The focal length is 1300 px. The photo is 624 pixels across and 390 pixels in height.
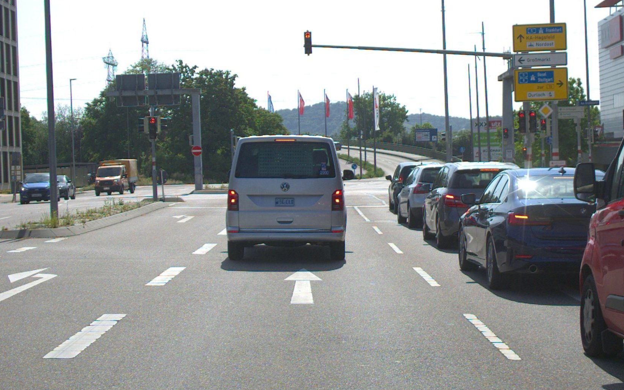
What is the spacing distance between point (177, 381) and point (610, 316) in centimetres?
325

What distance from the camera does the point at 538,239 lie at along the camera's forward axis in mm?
14788

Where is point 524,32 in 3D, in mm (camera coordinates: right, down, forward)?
(7848, -5949, 48048)

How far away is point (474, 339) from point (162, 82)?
6461 cm

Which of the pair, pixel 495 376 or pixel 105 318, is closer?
pixel 495 376

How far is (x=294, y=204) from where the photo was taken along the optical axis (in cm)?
1966

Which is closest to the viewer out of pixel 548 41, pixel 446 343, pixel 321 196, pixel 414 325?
pixel 446 343

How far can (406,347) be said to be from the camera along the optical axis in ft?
35.3

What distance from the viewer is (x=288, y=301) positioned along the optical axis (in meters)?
14.2

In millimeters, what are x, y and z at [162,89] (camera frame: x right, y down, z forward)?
(-8493, -5930, 73866)

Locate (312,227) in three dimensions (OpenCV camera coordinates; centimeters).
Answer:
(1, 49, 1954)

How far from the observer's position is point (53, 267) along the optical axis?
61.0ft

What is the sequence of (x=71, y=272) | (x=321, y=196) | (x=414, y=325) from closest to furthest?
(x=414, y=325), (x=71, y=272), (x=321, y=196)

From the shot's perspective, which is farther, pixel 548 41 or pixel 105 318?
pixel 548 41

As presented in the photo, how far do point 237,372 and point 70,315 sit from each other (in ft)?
12.3

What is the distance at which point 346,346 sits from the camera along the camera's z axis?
10.8 meters

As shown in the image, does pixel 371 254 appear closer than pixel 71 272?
No

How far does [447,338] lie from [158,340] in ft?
8.14

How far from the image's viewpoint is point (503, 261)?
48.9 ft

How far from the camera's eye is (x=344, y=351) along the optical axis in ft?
34.3

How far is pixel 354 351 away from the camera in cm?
1058

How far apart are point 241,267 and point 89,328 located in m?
7.53

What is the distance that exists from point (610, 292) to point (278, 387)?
8.68 ft
